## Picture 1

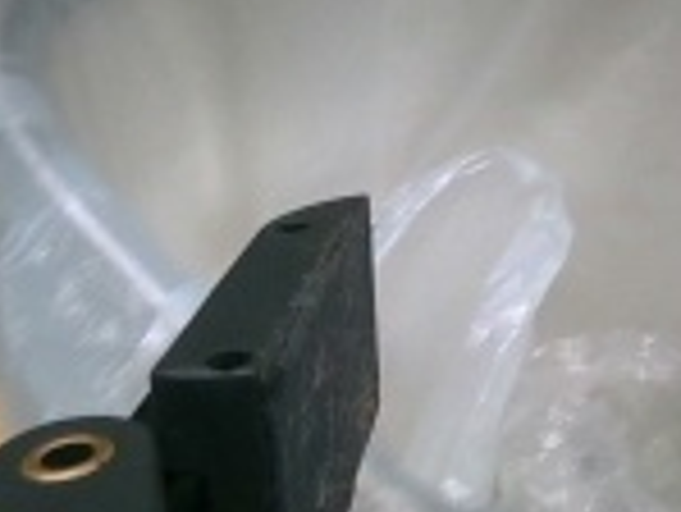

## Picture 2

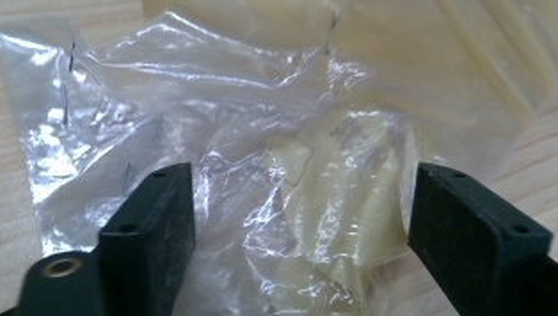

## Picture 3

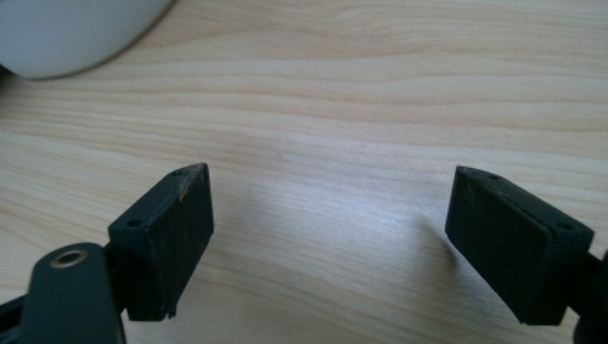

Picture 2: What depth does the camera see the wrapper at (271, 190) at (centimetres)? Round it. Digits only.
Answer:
10
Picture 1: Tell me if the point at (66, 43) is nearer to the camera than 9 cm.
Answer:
no
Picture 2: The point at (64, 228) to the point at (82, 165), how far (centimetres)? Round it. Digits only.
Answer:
2
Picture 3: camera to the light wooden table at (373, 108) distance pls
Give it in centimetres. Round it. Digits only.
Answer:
13
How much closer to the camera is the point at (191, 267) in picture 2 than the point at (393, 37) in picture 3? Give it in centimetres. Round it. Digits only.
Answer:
7
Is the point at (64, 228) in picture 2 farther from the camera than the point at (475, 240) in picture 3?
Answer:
yes
